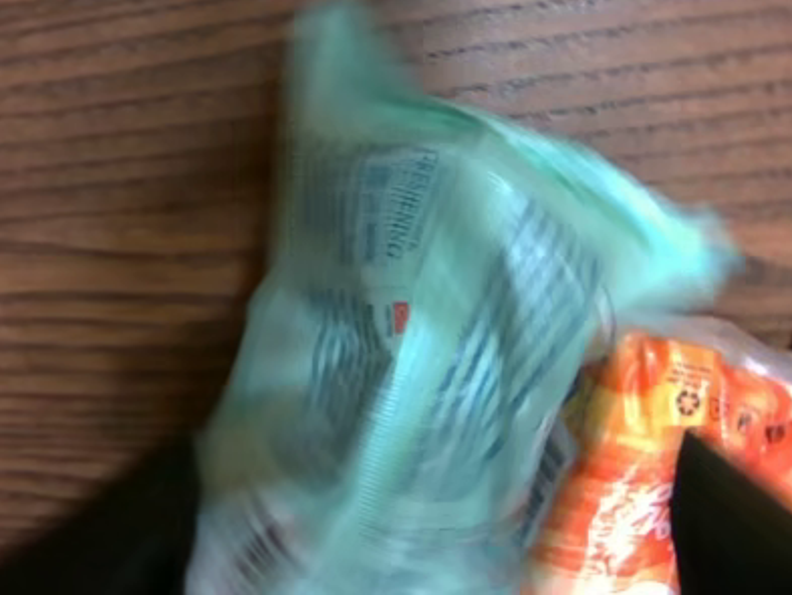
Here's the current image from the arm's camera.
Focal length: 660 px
the pale teal bag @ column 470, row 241 horizontal offset from tool tip	Right 0.8cm.
up-down alignment to the pale teal bag, tool frame	Up 2.4cm.
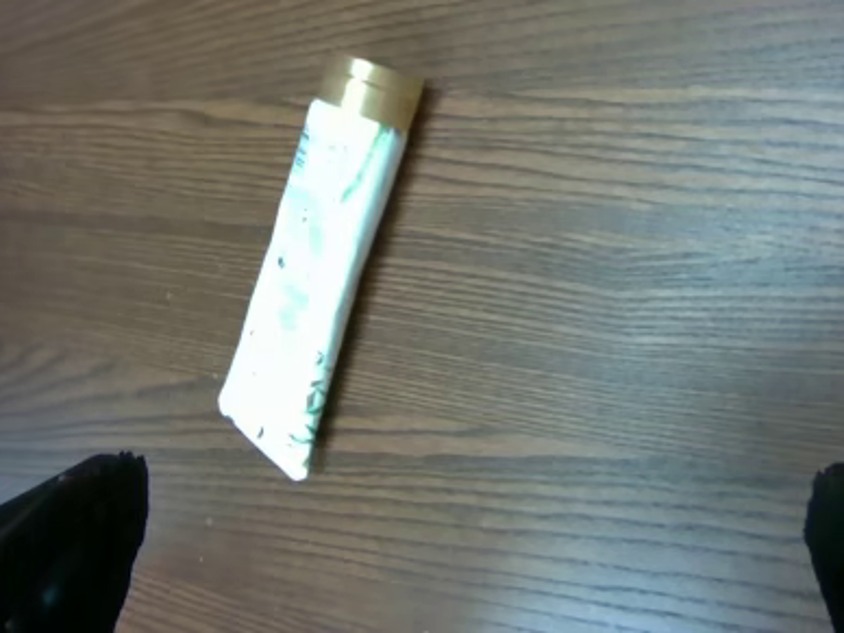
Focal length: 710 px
the white tube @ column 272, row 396 horizontal offset from tool tip	Left 11.0cm.
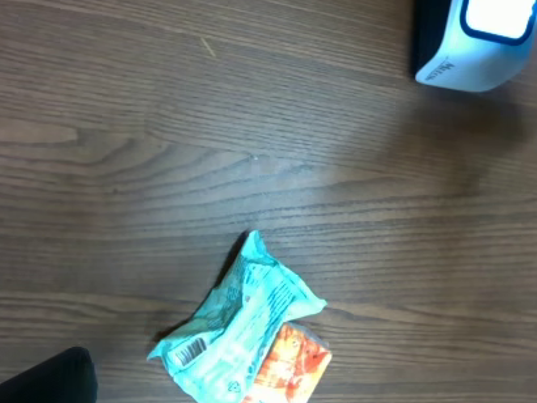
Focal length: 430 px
the orange packet @ column 299, row 359 horizontal offset from tool tip	Left 1.1cm.
